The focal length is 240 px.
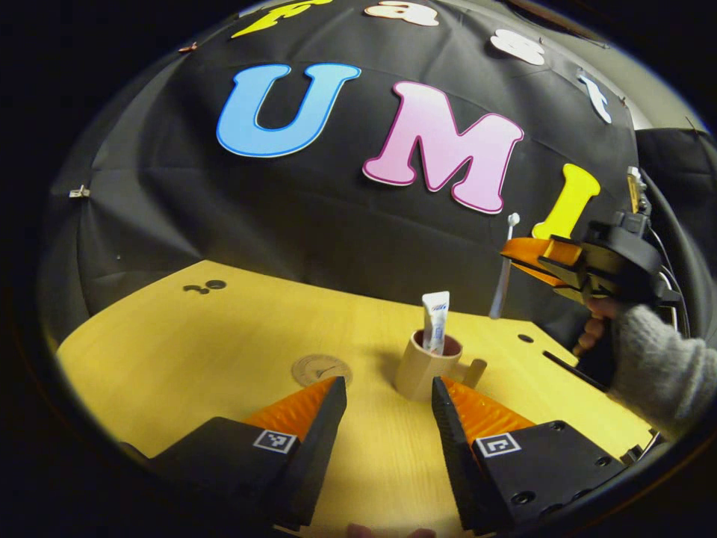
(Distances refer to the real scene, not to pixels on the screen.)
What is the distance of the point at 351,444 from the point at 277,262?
51.1cm

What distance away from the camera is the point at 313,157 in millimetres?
482

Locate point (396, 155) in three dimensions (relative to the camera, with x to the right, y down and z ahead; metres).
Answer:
(0.078, -0.294, 0.481)

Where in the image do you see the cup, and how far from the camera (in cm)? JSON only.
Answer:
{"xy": [428, 367], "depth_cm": 27.3}

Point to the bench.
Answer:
(163, 351)

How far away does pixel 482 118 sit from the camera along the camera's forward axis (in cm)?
42.7

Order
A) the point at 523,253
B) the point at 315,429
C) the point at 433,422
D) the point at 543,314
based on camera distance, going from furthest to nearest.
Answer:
1. the point at 543,314
2. the point at 433,422
3. the point at 523,253
4. the point at 315,429

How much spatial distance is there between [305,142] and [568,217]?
0.751 m

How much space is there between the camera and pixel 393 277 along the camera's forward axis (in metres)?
0.603

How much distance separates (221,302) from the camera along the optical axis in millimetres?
438

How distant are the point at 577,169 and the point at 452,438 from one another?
2.668 ft

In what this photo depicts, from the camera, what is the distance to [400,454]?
184mm

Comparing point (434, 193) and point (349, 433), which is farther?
point (434, 193)

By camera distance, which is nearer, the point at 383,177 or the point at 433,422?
the point at 433,422

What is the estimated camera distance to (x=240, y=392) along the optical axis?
9.36 inches

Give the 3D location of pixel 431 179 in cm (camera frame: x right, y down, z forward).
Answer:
(16.1, -23.6, 49.8)

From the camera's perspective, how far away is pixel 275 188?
1.676ft

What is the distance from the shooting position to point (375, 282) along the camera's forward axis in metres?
0.612

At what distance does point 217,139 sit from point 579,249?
72.3 cm
